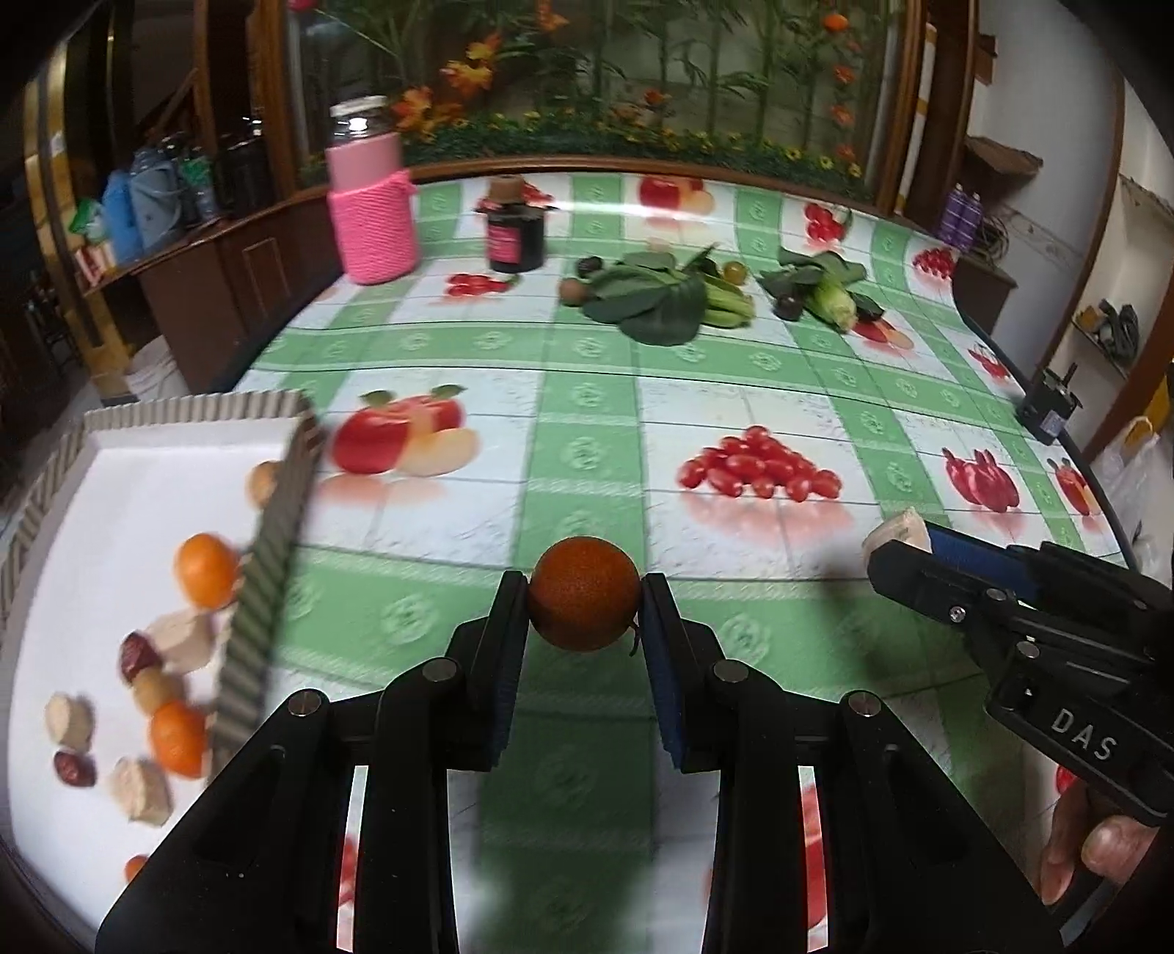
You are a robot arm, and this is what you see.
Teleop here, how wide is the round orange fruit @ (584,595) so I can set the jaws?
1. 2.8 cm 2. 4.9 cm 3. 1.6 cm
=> 1
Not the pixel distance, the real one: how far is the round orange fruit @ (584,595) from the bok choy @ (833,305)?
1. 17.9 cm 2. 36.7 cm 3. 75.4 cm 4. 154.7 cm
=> 2
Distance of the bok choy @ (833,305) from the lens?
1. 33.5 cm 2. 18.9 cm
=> 1
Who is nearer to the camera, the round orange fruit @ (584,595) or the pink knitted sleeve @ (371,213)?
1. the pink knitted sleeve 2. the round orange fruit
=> 2
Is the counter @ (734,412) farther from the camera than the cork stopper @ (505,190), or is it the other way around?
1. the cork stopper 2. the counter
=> 1
